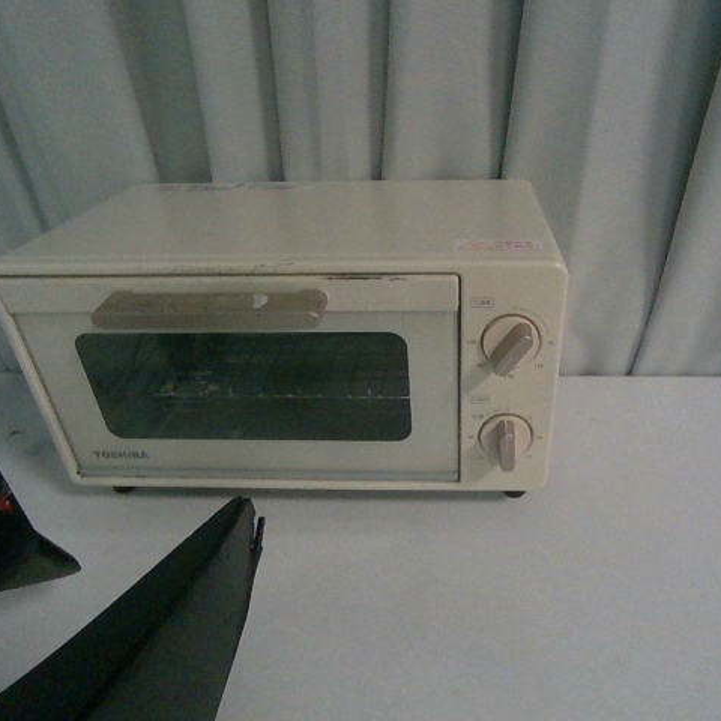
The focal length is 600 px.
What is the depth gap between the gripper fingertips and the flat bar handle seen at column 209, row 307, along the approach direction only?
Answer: I'd say 0.246 meters.
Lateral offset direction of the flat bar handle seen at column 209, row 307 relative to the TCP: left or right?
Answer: Left, judging by the image.
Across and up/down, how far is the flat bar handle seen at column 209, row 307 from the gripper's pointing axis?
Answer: Move 0.136 meters to the left and 0.075 meters down.
